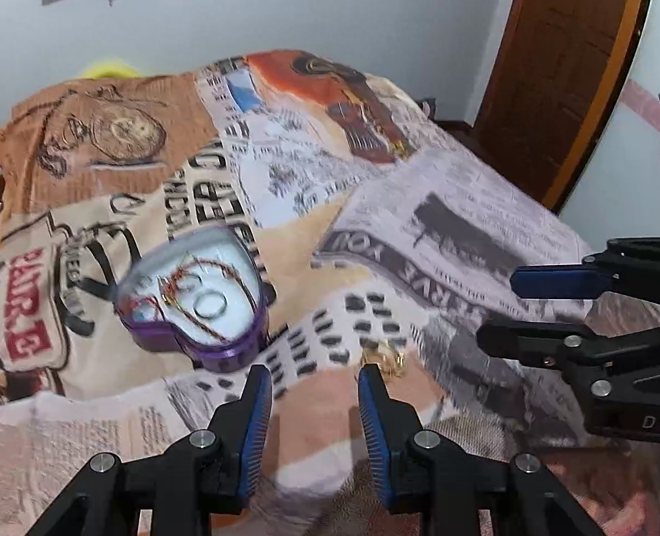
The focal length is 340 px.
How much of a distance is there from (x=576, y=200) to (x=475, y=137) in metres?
1.154

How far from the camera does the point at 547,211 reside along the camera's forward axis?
1.120ft

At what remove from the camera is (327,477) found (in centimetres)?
12.4

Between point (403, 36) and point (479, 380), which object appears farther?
point (403, 36)

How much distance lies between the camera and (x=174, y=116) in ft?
1.643

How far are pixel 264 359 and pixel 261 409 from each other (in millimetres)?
111

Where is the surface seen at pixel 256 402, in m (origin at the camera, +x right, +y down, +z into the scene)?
(-0.022, 0.041, 0.095)

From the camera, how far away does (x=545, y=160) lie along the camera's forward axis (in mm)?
1546

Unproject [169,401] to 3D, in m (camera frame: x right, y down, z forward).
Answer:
(-0.094, 0.077, 0.171)

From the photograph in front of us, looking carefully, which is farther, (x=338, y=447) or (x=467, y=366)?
(x=467, y=366)

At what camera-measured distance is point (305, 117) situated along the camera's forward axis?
17.33 inches

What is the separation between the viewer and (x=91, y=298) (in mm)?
205

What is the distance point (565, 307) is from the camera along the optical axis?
0.209 meters

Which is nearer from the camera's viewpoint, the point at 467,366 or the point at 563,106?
the point at 467,366

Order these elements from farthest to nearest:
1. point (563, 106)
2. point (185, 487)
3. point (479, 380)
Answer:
point (563, 106) > point (479, 380) > point (185, 487)

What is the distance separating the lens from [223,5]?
3.109ft

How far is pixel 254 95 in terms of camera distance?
599 mm

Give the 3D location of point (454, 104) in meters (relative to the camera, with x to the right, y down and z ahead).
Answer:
(0.801, -1.058, 1.894)

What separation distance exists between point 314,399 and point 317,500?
0.050 metres

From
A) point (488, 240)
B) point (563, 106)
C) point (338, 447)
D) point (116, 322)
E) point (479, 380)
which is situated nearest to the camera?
point (338, 447)

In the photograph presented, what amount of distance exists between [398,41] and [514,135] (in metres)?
0.871

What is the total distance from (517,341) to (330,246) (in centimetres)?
15.0

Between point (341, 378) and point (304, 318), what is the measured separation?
0.052m
